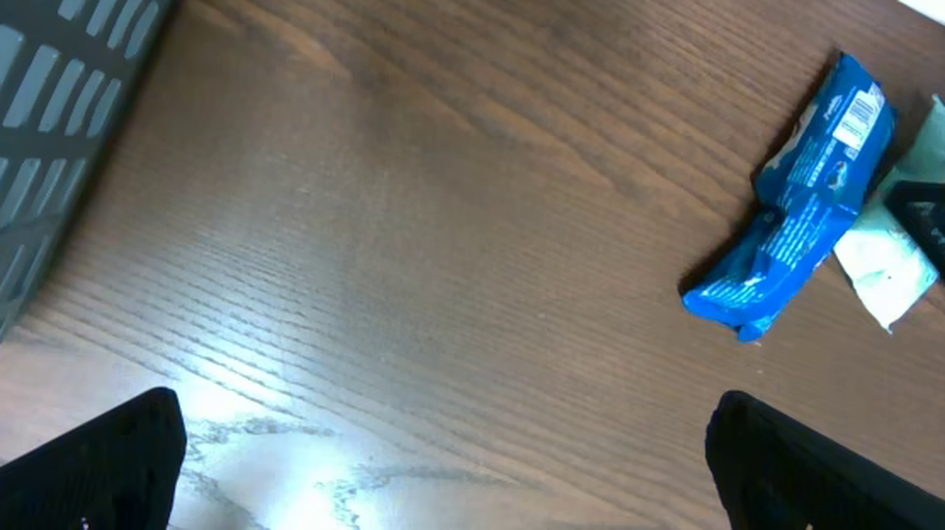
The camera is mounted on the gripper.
camera to the blue packet distance pls

0.299 metres

Is the blue packet rightward of where the gripper currently is?

yes

